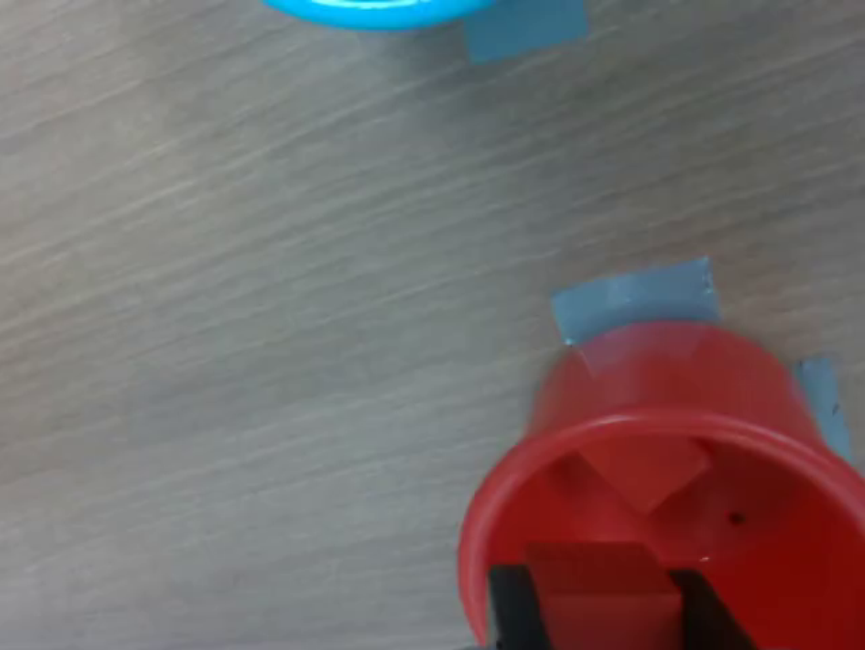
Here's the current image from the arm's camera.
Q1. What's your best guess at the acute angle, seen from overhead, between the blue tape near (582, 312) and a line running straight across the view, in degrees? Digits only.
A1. 17

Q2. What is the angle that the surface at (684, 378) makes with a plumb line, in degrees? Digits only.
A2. 7

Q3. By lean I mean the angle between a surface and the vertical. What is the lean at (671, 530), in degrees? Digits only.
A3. 87

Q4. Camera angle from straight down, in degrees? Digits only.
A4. 26

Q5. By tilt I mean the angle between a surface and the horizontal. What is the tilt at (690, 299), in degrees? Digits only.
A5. 1

